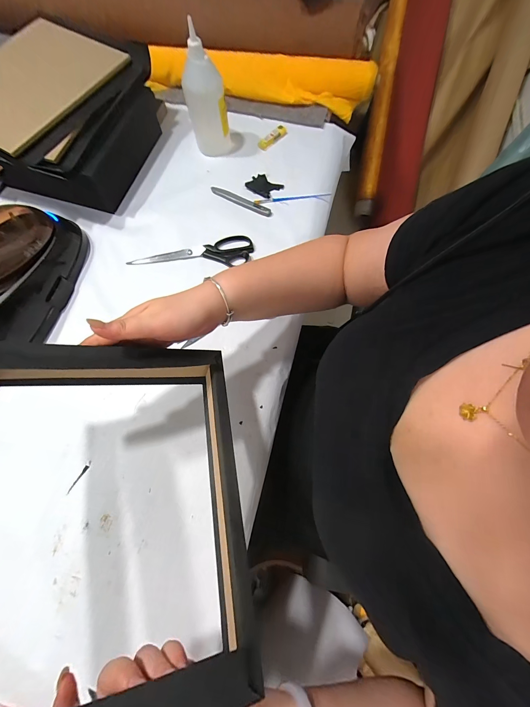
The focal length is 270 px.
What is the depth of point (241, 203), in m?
0.565
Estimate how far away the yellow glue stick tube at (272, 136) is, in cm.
61.6
